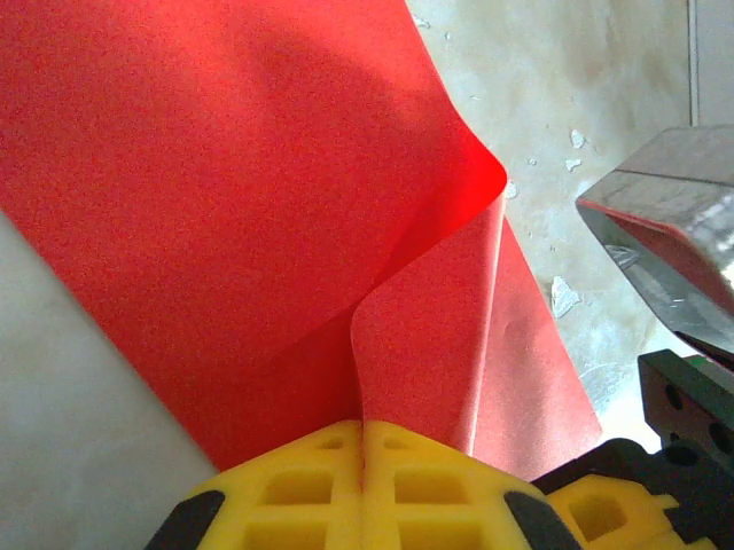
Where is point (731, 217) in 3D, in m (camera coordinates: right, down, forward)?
(0.050, -0.008, 0.060)

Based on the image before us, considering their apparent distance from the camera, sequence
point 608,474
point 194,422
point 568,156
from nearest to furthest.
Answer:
point 194,422, point 608,474, point 568,156

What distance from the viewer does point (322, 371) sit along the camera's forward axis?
0.303ft

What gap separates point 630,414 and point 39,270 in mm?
196

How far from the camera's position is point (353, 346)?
97mm

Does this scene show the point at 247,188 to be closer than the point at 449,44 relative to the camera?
Yes

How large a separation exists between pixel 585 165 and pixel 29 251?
166mm

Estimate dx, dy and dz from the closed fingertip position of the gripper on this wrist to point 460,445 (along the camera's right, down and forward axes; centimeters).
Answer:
(2.5, 0.8, 2.0)

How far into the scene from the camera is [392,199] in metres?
0.11

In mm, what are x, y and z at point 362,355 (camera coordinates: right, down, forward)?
(1, 17, 98)

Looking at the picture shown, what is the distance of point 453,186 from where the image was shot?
4.64 inches

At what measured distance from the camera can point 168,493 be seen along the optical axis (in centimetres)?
7.5

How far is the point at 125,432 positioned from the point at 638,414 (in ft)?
0.61

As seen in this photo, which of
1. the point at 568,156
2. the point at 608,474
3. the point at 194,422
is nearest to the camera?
the point at 194,422

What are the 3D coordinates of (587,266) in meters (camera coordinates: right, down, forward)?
(0.081, -0.004, 0.160)

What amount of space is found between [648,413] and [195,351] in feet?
0.41

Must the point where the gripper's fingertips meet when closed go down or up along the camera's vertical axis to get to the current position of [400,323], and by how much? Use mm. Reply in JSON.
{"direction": "up", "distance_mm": 24}

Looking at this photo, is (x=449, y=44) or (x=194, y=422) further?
(x=449, y=44)

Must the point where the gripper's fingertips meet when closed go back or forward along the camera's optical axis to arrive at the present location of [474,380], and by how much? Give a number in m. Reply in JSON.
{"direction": "forward", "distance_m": 0.023}

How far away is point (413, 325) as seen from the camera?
10.6cm

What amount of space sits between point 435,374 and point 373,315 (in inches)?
0.91

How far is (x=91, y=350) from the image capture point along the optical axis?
2.72 inches

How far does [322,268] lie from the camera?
94 millimetres

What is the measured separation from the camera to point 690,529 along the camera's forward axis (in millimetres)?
83

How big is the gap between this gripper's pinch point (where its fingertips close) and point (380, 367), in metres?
0.02

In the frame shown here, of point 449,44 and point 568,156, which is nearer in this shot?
point 449,44

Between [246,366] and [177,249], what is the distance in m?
0.02
